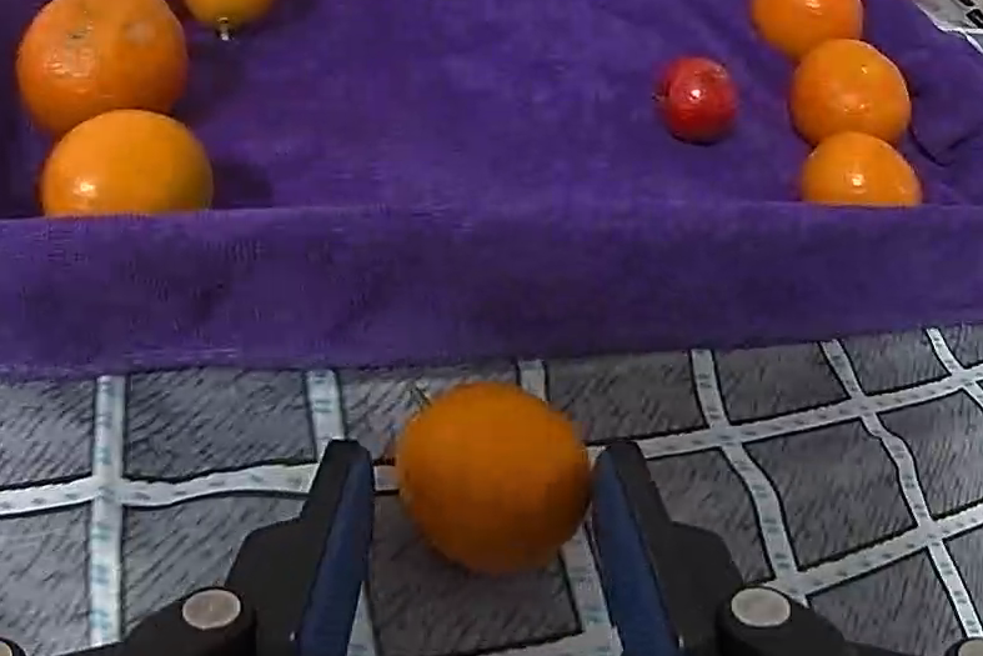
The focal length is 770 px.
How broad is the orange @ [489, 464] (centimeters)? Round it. 3 cm
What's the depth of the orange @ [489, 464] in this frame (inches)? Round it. 5 in
